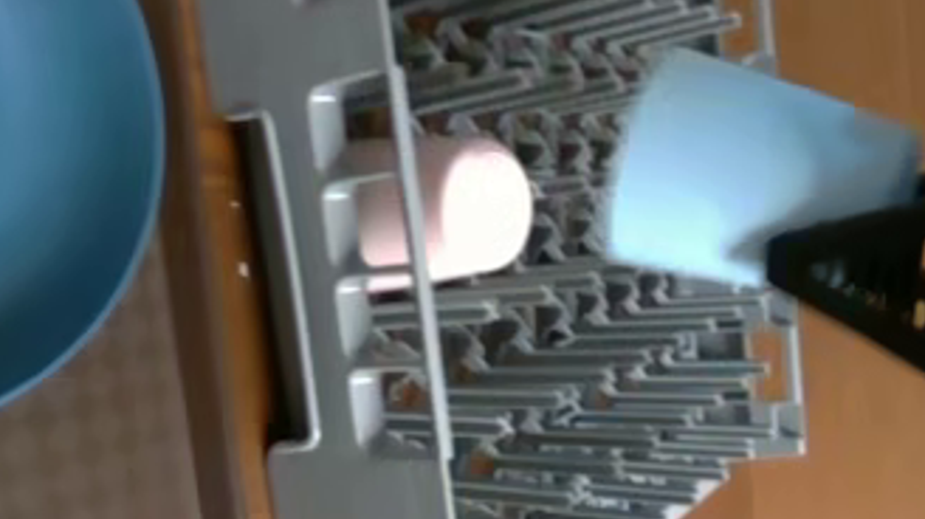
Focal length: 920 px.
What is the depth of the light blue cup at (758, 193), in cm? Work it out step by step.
Physical size ≈ 6.4 cm
Edges: (733, 284), (789, 86)
Size in pixels = √((789 − 733)² + (284 − 86)²) = 206 px
Depth = focal length × physical size / size in pixels = 920 × 6.4 / 206 = 28.6 cm
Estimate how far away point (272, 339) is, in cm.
43.2
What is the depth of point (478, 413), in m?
0.435
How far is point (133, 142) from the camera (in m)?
0.327
